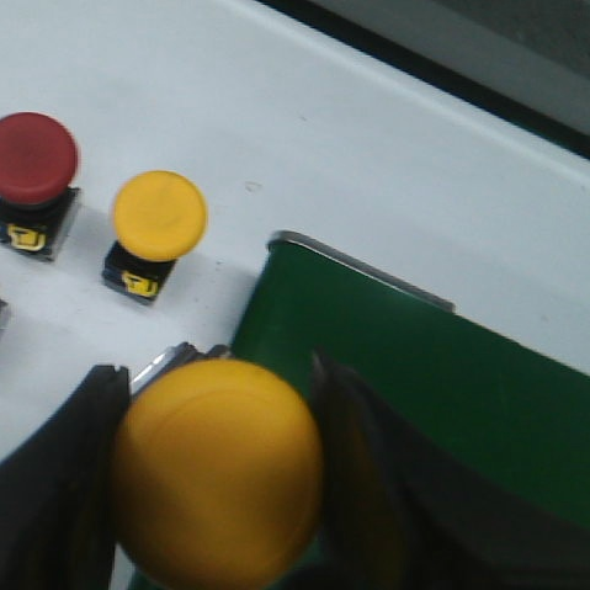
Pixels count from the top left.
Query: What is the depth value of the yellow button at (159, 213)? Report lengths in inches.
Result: 9.4
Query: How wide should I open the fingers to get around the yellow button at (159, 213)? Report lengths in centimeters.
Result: 3.7
